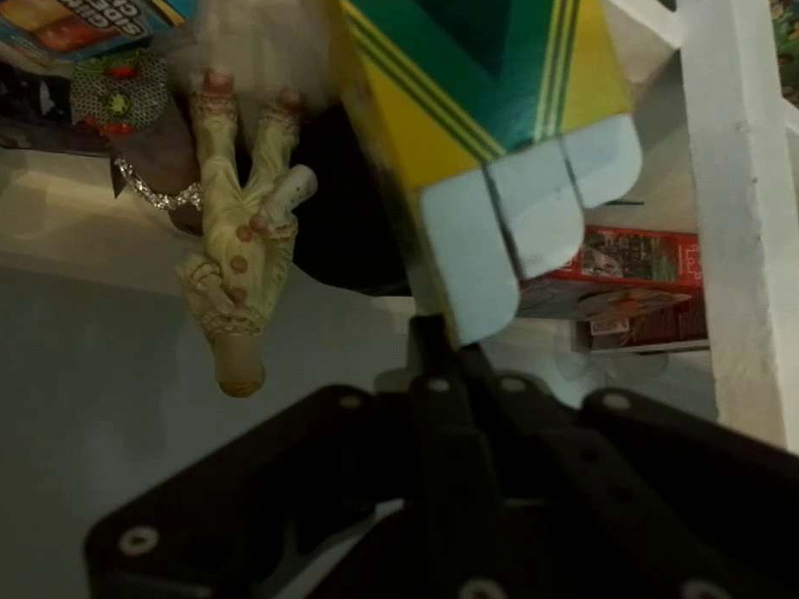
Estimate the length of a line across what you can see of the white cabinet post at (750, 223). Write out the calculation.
True size ≈ 4.8 cm
Edge pixels: (699, 230), (798, 217)
Size in pixels = √((798 - 699)² + (230 - 217)²) = 100 px
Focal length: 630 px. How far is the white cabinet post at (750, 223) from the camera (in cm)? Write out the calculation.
Distance from the camera = focal length · true size / size in pixels = 630 · 4.8 / 100 = 30.2 cm
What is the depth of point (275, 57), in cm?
34.9
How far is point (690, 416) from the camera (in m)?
0.117
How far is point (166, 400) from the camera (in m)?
0.547
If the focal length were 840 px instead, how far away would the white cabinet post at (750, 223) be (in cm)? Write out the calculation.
Distance from the camera = focal length · true size / size in pixels = 840 · 4.8 / 100 = 40.3 cm
